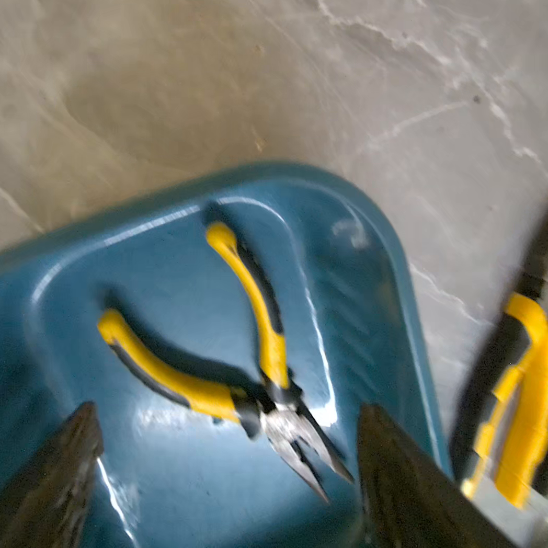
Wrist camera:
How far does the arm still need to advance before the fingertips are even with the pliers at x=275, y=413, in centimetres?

about 6.0 cm

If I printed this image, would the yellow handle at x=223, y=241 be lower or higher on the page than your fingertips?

higher

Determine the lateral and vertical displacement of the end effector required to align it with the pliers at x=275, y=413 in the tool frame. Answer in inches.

1.1 in to the right and 3.1 in down

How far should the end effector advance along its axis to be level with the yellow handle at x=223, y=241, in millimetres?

about 77 mm

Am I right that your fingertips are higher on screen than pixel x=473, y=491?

yes

